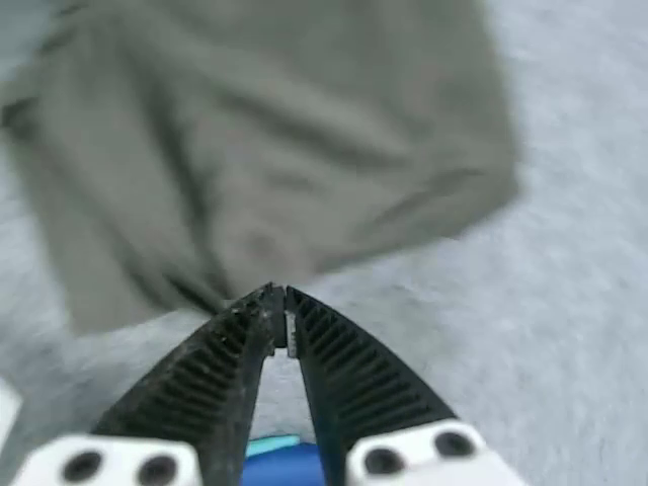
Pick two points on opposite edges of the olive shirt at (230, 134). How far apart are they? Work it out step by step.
Real size: about 21.2 cm
Endpoints: (21, 179), (501, 77)
Apparent size = sqrt((501 - 21)^2 + (179 - 77)^2) = 491 px
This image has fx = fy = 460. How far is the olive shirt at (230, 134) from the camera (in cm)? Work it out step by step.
Distance = focal length * real size / apparent size = 460 * 21.2 / 491 = 19.9 cm
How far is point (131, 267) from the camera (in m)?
0.20
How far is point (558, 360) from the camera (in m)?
0.30
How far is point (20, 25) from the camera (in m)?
0.16
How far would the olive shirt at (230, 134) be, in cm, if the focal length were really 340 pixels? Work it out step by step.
Distance = focal length * real size / apparent size = 340 * 21.2 / 491 = 14.7 cm
